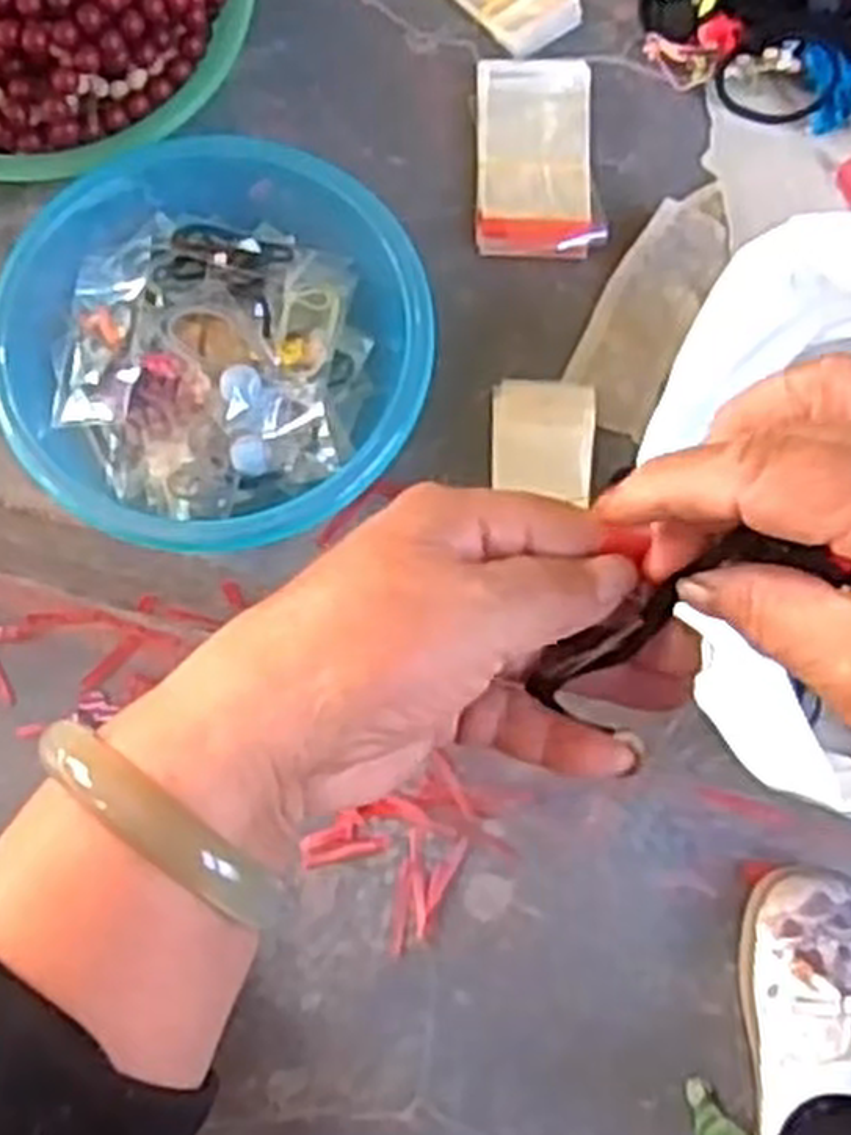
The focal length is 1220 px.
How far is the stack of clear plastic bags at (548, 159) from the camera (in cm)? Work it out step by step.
Opposite edges: (540, 59), (539, 257)
Real size ≈ 11.7 cm
Size in pixels = sqrt((540 - 539)^2 + (257 - 59)^2) = 198 px
Depth = focal length * real size / size in pixels = 1220 * 11.7 / 198 = 72.1 cm
